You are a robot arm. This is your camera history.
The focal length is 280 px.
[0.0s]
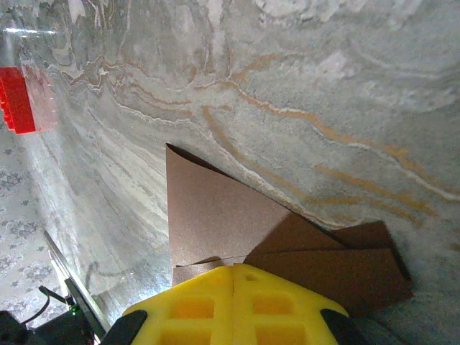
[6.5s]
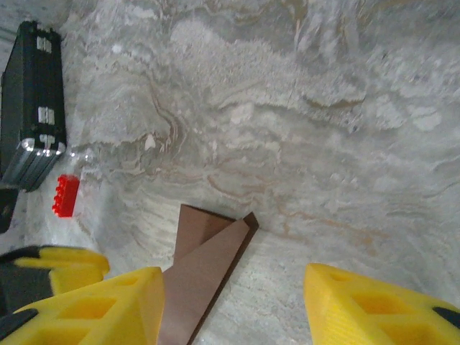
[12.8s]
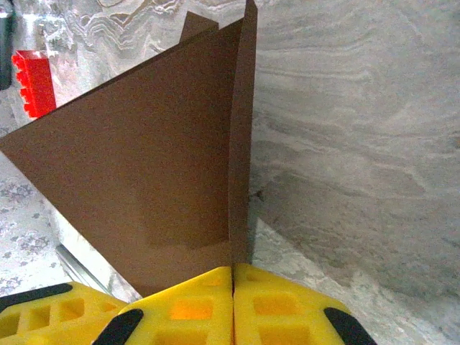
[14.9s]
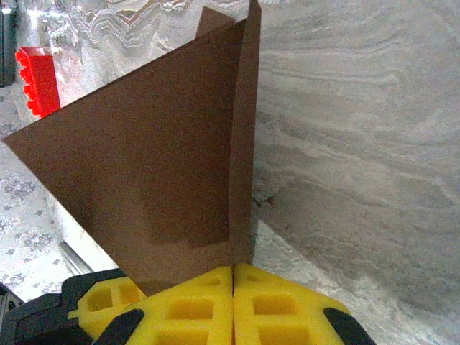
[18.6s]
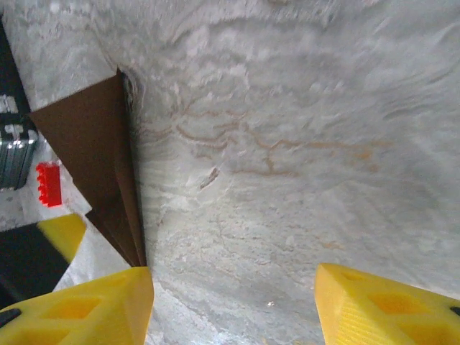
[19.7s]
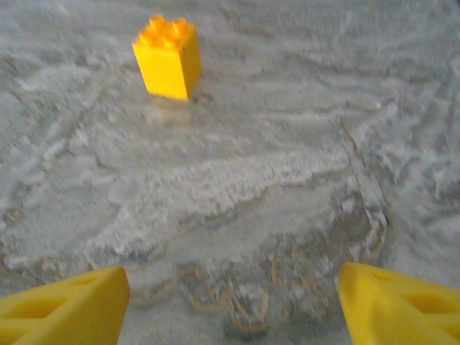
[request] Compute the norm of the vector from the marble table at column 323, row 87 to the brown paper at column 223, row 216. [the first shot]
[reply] about 5.2 centimeters
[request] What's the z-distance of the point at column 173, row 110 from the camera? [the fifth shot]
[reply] about 21.4 centimeters
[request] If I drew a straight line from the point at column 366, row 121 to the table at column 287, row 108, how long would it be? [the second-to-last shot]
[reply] about 4.1 centimeters
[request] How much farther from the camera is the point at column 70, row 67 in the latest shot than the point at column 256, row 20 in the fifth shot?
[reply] 7.1 centimeters
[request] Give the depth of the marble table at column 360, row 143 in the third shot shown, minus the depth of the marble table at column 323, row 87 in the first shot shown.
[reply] 2.4 centimeters
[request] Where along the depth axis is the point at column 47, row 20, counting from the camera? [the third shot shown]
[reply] about 23.7 centimeters
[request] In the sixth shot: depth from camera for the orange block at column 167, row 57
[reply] about 17.5 centimeters
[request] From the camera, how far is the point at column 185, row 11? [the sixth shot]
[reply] about 26.5 centimeters
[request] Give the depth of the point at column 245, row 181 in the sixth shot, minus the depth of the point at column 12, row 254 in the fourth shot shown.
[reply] -38.6 centimeters
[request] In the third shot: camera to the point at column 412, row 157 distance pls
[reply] about 7.1 centimeters
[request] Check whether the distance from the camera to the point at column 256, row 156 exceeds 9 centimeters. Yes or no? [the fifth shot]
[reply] yes
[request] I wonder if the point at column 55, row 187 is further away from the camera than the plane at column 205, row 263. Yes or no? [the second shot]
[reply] yes
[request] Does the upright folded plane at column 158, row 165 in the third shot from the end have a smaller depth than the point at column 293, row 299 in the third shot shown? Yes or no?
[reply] no
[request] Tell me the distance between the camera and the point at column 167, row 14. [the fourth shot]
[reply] about 12.3 centimeters
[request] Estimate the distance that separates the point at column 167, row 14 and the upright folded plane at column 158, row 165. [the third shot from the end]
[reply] about 7.5 centimeters
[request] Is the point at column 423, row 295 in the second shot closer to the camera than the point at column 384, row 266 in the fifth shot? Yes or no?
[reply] yes
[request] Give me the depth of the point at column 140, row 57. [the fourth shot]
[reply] about 14.9 centimeters
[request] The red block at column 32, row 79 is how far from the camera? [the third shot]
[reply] about 26.4 centimeters
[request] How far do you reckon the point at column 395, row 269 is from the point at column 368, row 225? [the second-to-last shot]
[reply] about 2.2 centimeters
